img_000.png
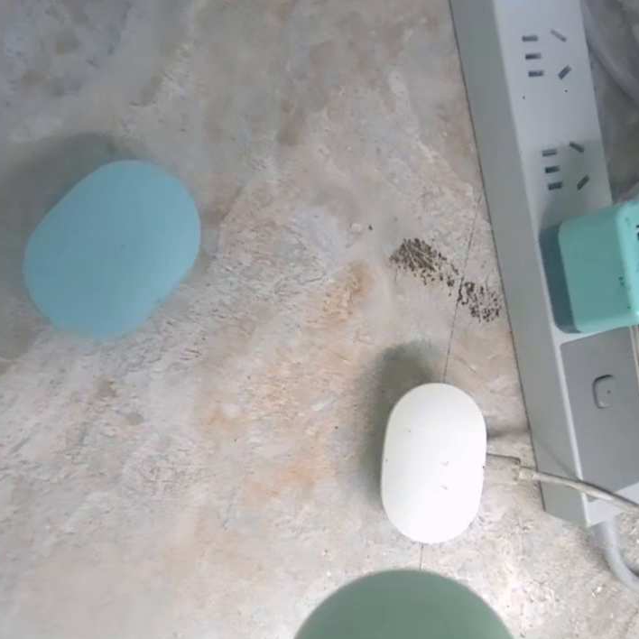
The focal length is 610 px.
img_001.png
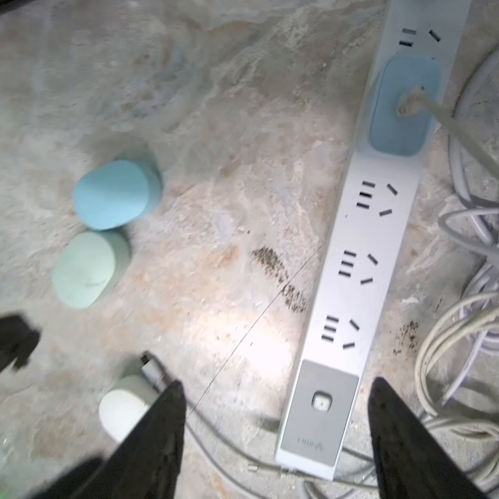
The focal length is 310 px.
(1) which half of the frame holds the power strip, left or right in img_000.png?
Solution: right
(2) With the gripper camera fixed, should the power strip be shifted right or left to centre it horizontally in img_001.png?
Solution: left
